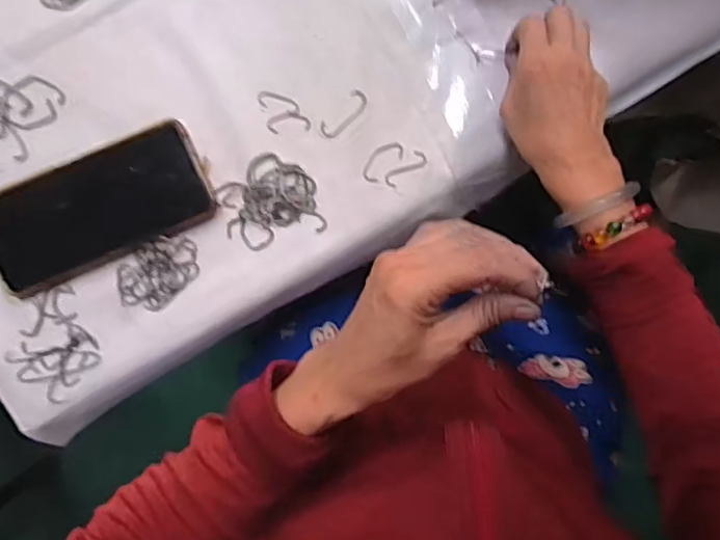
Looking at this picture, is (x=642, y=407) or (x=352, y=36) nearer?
(x=642, y=407)

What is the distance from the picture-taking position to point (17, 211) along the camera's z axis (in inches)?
17.74

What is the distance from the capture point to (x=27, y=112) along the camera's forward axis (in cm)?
45.3

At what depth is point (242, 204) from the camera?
46.0 cm

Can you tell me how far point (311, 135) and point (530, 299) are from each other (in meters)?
0.240

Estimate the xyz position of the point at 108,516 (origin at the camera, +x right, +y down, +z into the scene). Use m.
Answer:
(-0.146, 0.144, 0.355)

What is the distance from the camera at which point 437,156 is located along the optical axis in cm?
46.0

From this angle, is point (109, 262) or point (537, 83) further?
point (109, 262)

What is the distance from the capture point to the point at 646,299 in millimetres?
374

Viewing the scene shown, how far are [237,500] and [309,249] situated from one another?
197mm

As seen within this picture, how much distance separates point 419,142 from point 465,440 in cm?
24.0

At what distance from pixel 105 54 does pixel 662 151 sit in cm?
113.7

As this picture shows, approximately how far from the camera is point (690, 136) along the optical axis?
1.142 m

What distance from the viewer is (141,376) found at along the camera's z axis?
47.6cm

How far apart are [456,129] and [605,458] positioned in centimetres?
33.6

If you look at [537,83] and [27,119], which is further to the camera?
[27,119]

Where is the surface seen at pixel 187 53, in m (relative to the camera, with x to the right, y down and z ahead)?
(-0.130, -0.165, 0.450)

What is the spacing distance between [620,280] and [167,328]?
0.334 meters

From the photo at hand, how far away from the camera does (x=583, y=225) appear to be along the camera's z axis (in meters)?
0.397

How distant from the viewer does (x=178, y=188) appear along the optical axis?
45.1 cm

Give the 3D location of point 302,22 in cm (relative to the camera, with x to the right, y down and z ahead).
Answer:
(-4.3, -19.2, 45.1)
